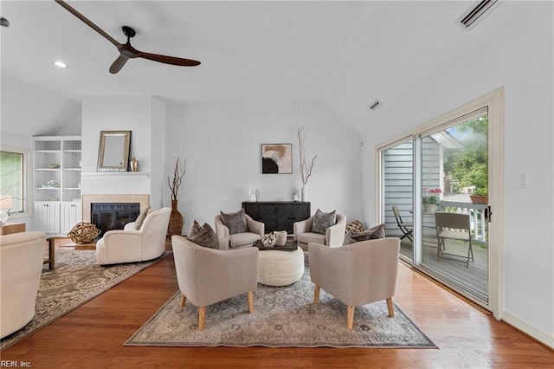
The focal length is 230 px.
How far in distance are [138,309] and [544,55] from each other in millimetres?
4366

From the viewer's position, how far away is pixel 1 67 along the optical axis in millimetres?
4164

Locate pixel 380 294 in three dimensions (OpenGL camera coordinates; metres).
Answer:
(0.99, -1.05, -2.23)

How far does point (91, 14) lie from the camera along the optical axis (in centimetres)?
287

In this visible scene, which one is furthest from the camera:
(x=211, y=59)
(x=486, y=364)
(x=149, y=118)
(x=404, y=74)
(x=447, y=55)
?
(x=149, y=118)

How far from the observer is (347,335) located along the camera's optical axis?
6.54 feet

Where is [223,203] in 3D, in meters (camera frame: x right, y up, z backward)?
(-1.32, -0.46, -5.80)

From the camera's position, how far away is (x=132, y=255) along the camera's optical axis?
3.80m

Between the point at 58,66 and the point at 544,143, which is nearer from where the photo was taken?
the point at 544,143

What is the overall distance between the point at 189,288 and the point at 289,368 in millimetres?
1074

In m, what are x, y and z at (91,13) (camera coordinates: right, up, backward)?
(-2.27, 2.09, -2.85)

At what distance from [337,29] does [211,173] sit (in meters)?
4.08

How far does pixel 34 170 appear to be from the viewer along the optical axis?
19.4 feet

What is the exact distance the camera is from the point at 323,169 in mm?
5781

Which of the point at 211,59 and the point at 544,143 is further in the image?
the point at 211,59

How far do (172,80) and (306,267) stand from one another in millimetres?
4273

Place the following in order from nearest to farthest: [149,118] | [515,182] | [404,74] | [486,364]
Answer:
[486,364], [515,182], [404,74], [149,118]

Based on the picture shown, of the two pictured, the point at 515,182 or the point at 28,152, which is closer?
the point at 515,182

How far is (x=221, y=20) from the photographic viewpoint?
2908mm

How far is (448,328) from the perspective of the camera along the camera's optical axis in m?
2.11

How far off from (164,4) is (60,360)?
3503mm

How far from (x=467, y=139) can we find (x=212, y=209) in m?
5.06

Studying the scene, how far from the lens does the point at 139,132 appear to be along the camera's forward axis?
5309mm
